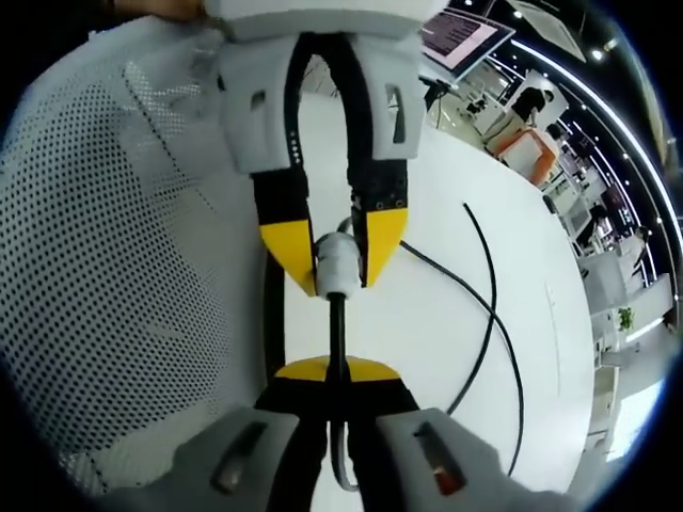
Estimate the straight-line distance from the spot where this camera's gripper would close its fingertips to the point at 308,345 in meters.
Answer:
0.07

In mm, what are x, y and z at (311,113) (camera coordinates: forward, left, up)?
(353, 57, 269)

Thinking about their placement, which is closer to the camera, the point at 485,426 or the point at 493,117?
the point at 485,426

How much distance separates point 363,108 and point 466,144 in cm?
65.6

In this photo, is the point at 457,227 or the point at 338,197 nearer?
the point at 338,197

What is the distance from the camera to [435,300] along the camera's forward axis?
251 millimetres

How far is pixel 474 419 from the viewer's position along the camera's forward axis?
19.3cm

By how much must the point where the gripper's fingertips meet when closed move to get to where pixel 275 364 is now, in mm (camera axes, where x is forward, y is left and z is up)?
(51, 62, -31)

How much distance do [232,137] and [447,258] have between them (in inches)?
11.46

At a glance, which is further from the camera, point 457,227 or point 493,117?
point 493,117

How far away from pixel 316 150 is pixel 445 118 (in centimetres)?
380.5

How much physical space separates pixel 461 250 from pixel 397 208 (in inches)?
9.78

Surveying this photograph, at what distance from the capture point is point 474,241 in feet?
1.07

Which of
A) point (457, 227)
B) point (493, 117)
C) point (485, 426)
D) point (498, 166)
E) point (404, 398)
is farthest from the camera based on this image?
point (493, 117)

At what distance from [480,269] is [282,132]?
33.7 centimetres

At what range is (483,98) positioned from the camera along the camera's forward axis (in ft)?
9.76

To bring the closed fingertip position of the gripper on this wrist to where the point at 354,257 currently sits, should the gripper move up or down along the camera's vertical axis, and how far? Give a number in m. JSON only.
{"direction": "up", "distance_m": 0.062}

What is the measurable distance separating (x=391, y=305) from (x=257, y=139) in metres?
0.20

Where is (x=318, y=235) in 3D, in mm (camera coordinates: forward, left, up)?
(241, 25, 25)

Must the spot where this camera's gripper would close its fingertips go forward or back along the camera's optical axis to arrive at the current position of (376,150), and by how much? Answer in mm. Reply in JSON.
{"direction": "back", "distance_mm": 36}

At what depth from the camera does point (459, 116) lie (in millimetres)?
3366

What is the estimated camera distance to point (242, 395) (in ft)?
0.51

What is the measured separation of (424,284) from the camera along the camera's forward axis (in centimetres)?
25.5

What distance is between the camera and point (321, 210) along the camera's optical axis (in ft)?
0.84

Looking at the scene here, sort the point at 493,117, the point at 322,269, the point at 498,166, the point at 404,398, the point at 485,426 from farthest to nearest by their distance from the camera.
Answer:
1. the point at 493,117
2. the point at 498,166
3. the point at 485,426
4. the point at 322,269
5. the point at 404,398

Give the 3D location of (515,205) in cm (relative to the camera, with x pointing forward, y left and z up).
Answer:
(48.0, -48.7, 14.9)

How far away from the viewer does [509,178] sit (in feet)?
1.85
